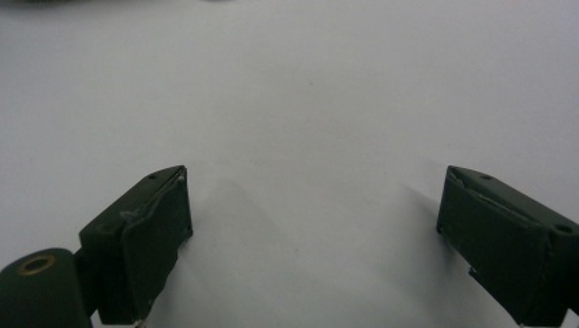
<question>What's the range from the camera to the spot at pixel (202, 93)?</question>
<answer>The camera is 12.7 centimeters from the spot at pixel (202, 93).</answer>
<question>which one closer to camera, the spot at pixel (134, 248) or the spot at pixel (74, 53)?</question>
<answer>the spot at pixel (134, 248)</answer>
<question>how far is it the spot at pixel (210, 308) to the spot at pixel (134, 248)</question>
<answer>4.0 centimeters or so.</answer>
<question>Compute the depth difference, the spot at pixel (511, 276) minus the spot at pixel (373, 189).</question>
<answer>About -4.5 centimeters.</answer>
